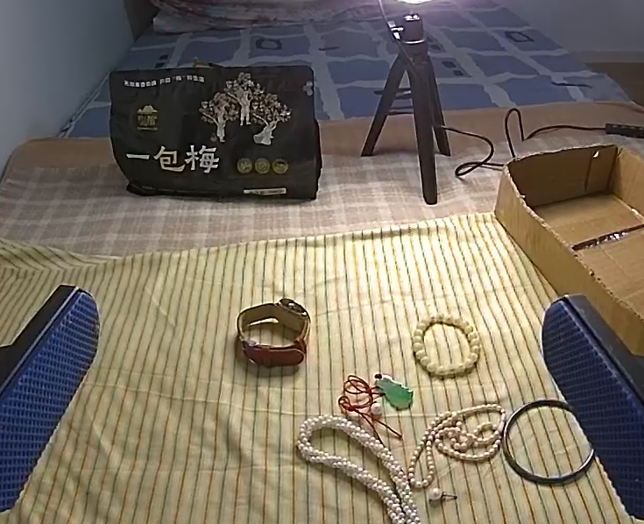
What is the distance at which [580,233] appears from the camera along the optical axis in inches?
20.13

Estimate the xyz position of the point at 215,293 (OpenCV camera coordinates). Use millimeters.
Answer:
(-95, 30, 482)

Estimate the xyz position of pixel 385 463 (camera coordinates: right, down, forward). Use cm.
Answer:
(4.2, 13.9, 34.9)

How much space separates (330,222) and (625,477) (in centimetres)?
49.8

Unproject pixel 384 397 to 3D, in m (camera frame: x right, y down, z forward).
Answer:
(0.046, 0.102, 0.394)

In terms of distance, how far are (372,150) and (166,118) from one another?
26.3 cm

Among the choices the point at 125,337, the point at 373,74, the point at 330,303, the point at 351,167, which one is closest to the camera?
the point at 125,337

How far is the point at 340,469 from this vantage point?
0.35 meters

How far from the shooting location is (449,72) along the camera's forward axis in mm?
947

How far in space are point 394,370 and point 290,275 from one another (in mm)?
143

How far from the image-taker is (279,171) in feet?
1.89

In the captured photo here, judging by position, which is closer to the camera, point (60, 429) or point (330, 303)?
point (60, 429)

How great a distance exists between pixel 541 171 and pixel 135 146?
0.45 metres

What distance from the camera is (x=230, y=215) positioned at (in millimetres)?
577

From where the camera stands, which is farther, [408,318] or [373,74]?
[373,74]

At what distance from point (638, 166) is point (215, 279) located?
18.09 inches

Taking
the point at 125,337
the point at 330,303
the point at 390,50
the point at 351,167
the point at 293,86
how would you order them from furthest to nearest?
the point at 390,50
the point at 351,167
the point at 293,86
the point at 330,303
the point at 125,337

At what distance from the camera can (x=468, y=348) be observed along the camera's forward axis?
16.58 inches

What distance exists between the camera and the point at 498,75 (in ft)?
3.04

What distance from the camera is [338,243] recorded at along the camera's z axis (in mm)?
534

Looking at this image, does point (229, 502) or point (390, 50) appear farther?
point (390, 50)

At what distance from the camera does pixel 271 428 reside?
1.229 feet

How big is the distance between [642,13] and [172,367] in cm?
218.1
